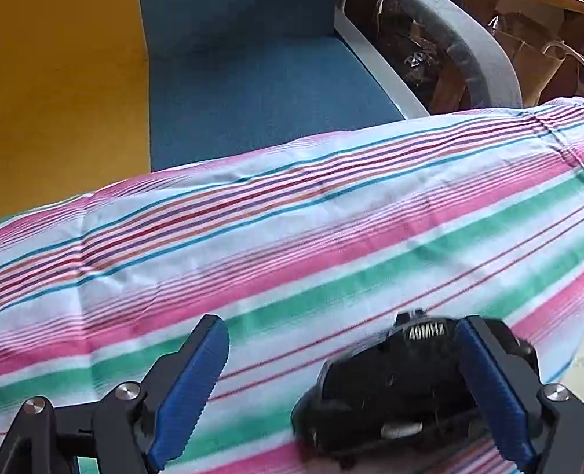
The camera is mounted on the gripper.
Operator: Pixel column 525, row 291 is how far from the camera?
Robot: roughly 16.2 centimeters
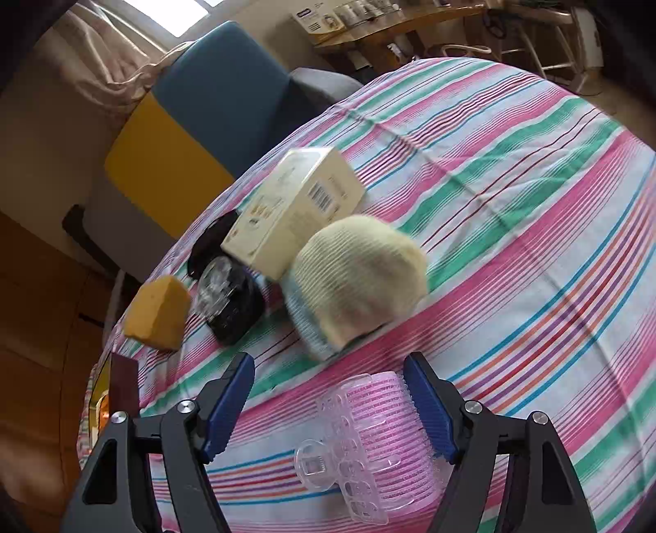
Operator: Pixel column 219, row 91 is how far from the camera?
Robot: roughly 55.6 centimeters
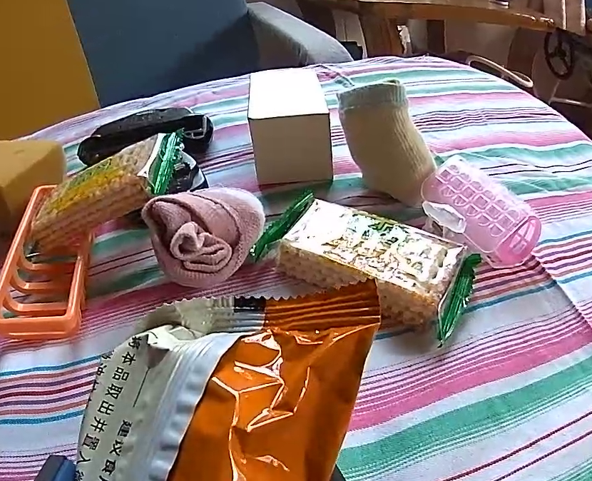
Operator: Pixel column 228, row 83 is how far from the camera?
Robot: roughly 44.7 centimeters
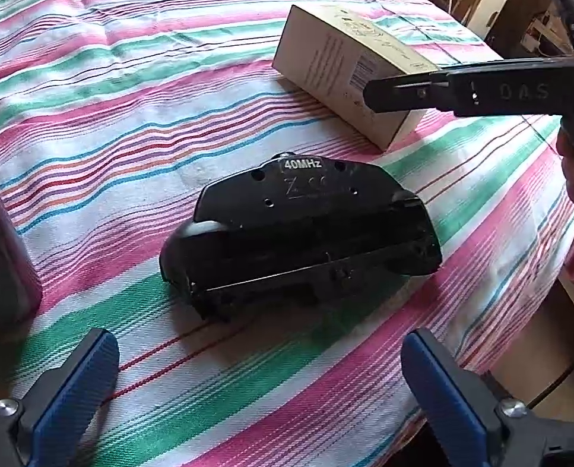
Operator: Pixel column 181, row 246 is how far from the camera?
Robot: roughly 11.1 centimeters
